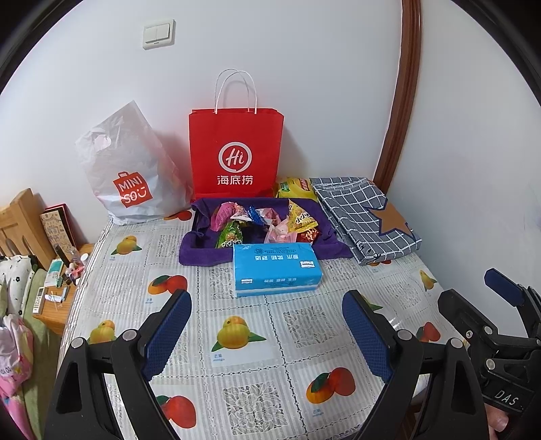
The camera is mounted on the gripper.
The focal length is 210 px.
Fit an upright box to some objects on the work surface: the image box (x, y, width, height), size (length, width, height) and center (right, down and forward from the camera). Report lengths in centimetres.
blue tissue box: [233, 243, 89, 54]; [15.1, 7.9, 6.1]; [0.7, 9.6, 37.9] cm

